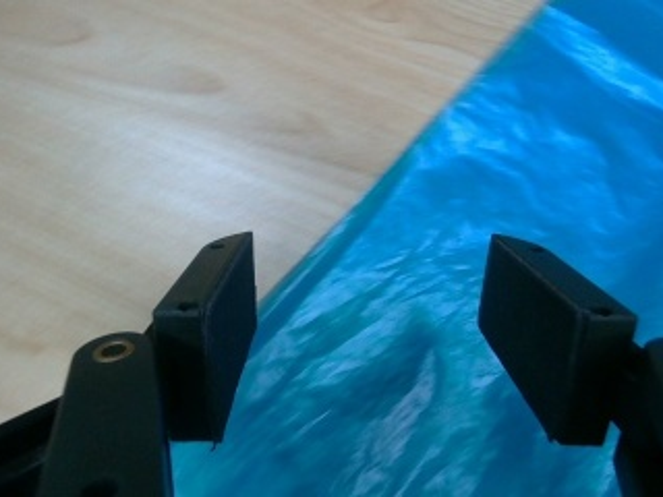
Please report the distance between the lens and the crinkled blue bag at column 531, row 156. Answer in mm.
The depth is 147 millimeters.
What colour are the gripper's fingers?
The gripper's fingers are black.
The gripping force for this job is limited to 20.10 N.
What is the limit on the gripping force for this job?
The gripping force is limited to 20.10 N.
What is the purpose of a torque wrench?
A torque wrench is used to tighten a fastener to a specified torque.
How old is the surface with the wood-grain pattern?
The photo cannot show its age.
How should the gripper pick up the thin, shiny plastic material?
Gently pinch a loose fold.
